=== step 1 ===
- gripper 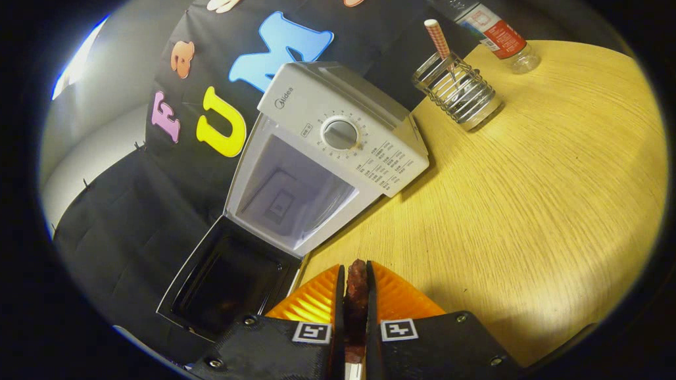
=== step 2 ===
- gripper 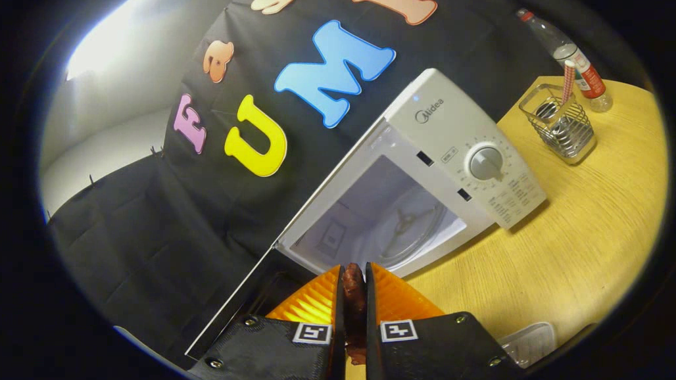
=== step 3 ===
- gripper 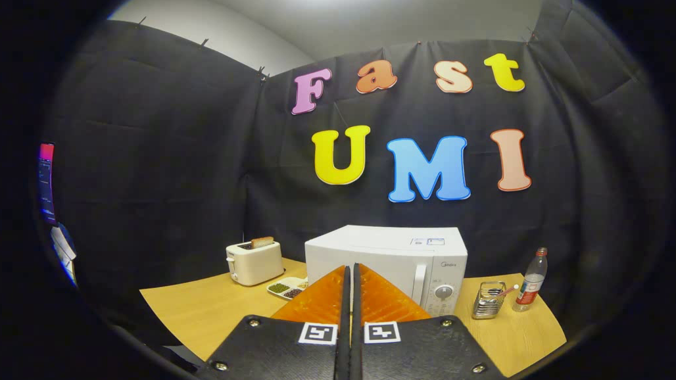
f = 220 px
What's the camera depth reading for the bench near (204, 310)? 17.9 inches
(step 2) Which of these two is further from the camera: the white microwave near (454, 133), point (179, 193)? point (179, 193)
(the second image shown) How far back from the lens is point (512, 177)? 7.0 inches
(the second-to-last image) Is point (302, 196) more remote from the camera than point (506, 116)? yes
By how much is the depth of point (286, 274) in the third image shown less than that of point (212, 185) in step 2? 5.9 inches
